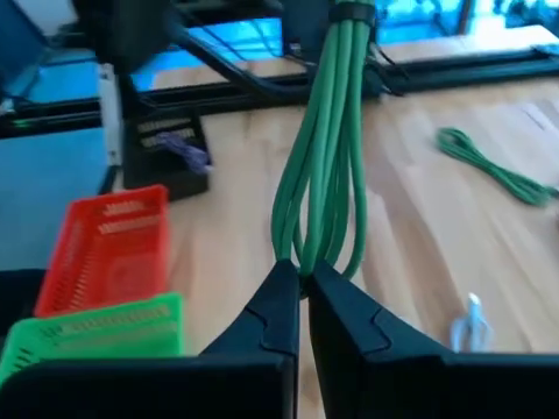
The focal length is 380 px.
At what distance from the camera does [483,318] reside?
1.168 ft

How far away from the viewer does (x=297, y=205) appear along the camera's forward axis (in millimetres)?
115

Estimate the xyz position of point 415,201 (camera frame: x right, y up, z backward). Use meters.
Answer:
(0.165, 0.009, -0.463)

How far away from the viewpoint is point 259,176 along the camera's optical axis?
20.54 inches

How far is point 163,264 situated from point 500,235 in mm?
363

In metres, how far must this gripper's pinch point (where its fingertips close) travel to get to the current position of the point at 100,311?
0.29

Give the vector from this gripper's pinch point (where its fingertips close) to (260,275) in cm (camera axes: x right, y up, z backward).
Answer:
(-2.9, -5.3, -30.1)

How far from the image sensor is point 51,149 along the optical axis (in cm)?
207.9

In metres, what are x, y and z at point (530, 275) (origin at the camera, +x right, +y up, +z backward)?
(0.252, -0.066, -0.382)

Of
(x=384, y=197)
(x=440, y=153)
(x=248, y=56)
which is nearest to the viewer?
(x=384, y=197)

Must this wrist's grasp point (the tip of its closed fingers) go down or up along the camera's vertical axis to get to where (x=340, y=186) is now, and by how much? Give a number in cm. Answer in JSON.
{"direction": "up", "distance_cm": 2.5}

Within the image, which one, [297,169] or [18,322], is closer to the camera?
[297,169]

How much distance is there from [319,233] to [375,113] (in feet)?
1.76

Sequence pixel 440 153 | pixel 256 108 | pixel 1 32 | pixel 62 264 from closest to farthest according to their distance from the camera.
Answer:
pixel 62 264 < pixel 440 153 < pixel 256 108 < pixel 1 32

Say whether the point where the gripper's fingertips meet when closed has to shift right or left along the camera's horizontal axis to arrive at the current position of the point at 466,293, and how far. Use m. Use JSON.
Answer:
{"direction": "right", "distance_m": 0.176}

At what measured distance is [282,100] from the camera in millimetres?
628

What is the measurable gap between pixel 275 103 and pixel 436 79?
0.27 metres

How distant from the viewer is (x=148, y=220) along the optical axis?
1.510 ft

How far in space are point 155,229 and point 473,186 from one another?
1.302 ft

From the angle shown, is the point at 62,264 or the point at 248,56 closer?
the point at 62,264

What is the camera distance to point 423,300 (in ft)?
1.23

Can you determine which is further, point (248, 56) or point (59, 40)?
point (59, 40)

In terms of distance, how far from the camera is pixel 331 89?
104 millimetres

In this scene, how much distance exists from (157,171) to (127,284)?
18.7 cm

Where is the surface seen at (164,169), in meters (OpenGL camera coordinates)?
(-0.166, 0.058, -0.542)

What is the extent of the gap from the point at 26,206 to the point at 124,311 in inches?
70.82

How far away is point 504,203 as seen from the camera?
449mm
